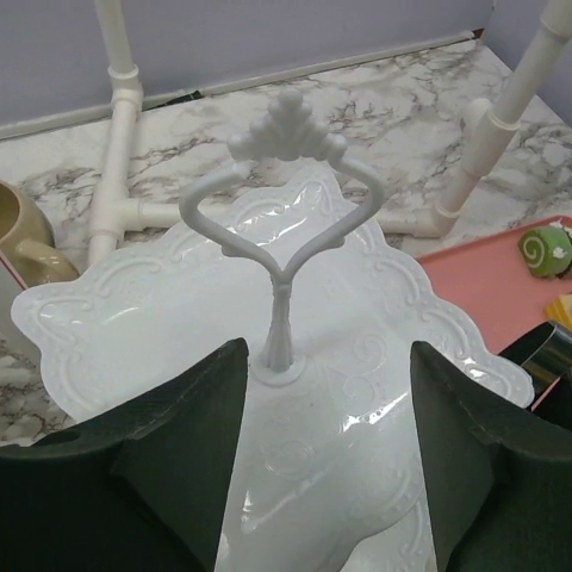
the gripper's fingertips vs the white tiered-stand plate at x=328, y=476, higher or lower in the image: Higher
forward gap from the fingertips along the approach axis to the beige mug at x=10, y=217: 9 inches
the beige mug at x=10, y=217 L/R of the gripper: Left
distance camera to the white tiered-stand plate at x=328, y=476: 6 inches
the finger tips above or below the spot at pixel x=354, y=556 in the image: Above
